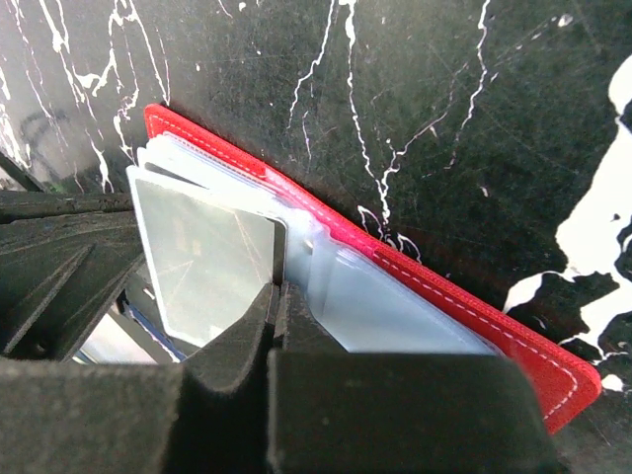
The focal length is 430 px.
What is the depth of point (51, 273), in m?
0.163
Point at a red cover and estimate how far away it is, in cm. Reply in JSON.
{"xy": [564, 377], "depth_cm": 9.7}
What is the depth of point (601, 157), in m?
0.073
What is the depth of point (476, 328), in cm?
10.8
